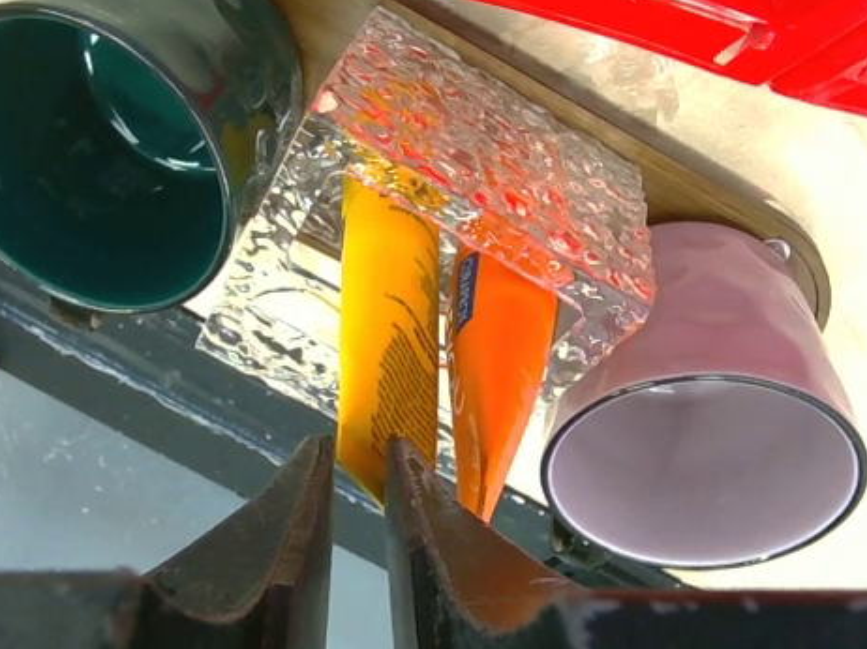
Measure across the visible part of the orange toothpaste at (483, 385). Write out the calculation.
True span ≈ 2.1 cm
Endpoints: (451, 381), (536, 393)
Span in pixels = √((536 − 451)² + (393 − 381)²) = 86 px
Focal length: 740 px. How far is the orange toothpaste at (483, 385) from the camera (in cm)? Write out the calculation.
Depth = focal length × true span ÷ span in pixels = 740 × 2.1 ÷ 86 = 18.1 cm
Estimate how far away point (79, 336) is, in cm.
39.7
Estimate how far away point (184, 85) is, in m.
0.17
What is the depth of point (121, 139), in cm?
26.7
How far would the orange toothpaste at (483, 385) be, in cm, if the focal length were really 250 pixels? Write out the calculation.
Depth = focal length × true span ÷ span in pixels = 250 × 2.1 ÷ 86 = 6.1 cm
